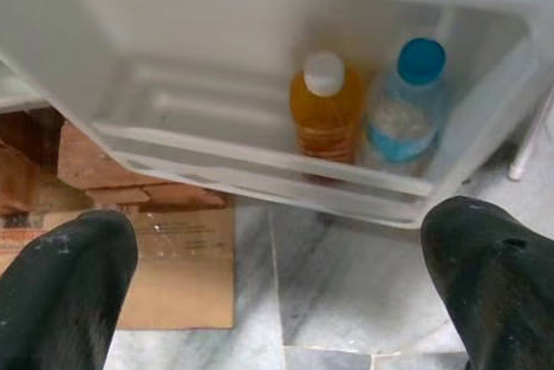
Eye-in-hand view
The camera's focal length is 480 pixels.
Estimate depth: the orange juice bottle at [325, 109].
Depth: 41.4 cm.
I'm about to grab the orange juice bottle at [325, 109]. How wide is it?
Close to 6.4 cm.
